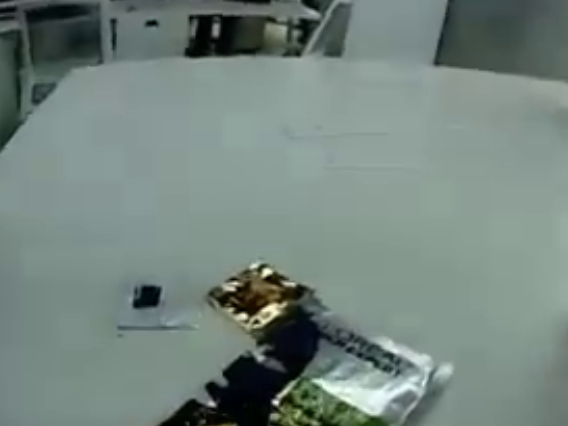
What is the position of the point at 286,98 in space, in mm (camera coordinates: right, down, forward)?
(-3, -206, 791)

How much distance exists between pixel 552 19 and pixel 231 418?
323.0cm

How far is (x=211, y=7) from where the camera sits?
2.458m

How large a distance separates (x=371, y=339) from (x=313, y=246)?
0.397ft

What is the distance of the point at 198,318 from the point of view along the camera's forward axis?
31.4cm

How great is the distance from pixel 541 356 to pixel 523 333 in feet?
0.085

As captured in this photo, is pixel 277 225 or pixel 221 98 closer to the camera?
pixel 277 225

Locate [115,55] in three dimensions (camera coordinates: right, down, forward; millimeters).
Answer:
(-964, -810, 2160)

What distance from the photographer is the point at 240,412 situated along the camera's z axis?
0.243 m

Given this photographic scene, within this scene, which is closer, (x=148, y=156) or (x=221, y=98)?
(x=148, y=156)

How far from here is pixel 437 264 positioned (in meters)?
0.369

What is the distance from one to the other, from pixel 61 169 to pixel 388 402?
47.7cm

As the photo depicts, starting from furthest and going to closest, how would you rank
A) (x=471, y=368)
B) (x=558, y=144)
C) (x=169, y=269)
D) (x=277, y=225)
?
1. (x=558, y=144)
2. (x=277, y=225)
3. (x=169, y=269)
4. (x=471, y=368)

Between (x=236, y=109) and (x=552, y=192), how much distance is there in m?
0.510

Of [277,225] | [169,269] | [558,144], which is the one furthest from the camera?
[558,144]

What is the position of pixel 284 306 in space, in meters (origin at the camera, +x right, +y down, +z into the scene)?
(-0.002, 0.069, 0.324)

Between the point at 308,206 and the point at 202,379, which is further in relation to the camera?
the point at 308,206

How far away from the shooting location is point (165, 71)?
3.139 ft

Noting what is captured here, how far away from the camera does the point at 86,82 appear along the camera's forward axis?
88.8cm

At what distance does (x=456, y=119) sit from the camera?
757 millimetres

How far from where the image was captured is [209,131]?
2.068 feet

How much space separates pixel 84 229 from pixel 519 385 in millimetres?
401

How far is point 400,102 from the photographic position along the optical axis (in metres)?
0.817
